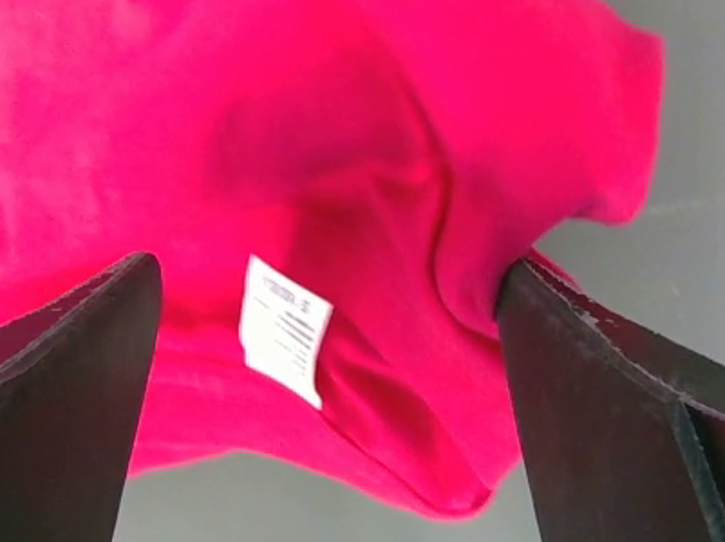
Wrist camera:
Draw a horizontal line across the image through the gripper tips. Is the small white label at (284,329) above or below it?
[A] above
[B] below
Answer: B
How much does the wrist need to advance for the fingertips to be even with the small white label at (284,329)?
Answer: 0.006 m.
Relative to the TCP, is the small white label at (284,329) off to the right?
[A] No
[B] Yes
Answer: A
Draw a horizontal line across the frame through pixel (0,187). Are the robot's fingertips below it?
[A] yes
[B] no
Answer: A
